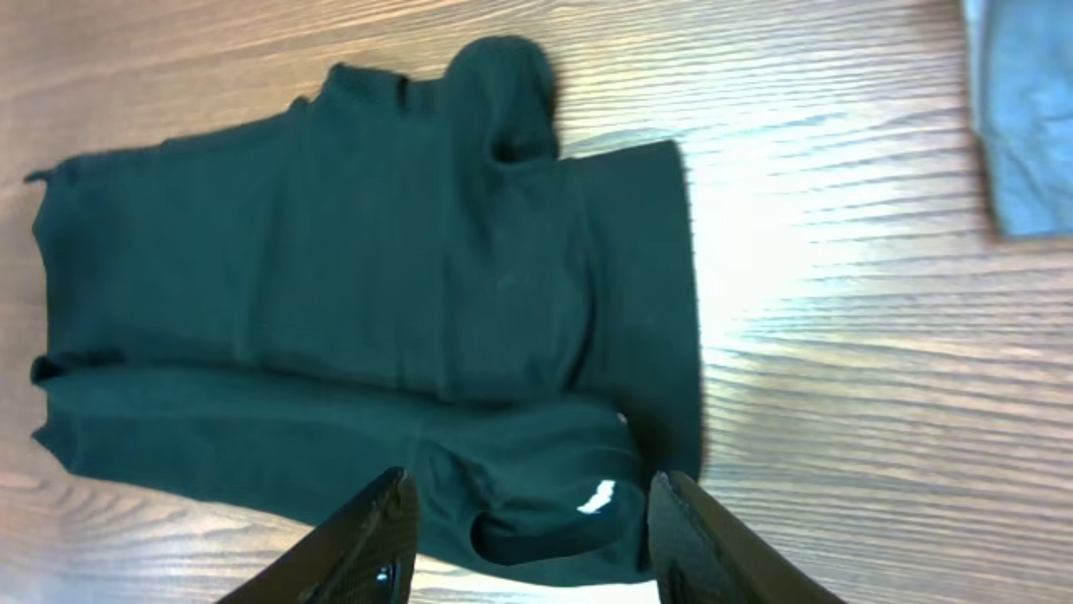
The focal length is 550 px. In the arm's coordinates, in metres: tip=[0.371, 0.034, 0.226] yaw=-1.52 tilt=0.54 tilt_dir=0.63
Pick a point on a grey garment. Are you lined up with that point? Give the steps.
Grey garment: at (1018, 27)
Going straight down, the gripper lands at: (659, 367)
Offset right in the image ≈ 0.153 m
Offset up in the image ≈ 0.152 m
Image right, in the arm's axes = (cos(yaw), sin(yaw)) = (cos(-1.52), sin(-1.52)) = (0.051, -0.999)
Image up, in the arm's axes = (-sin(yaw), cos(yaw)) = (0.999, 0.051)
Move = offset right × image right + offset up × image up = 0.153 × (0.051, -0.999) + 0.152 × (0.999, 0.051) = (0.160, -0.145) m
Goal = tip + move = (0.371, 0.034) + (0.160, -0.145) = (0.531, -0.111) m
Length of the move = √(0.160² + (-0.145)²) = 0.216 m
Lined up (within 0.02 m)? 0.216 ≥ 0.02, so no
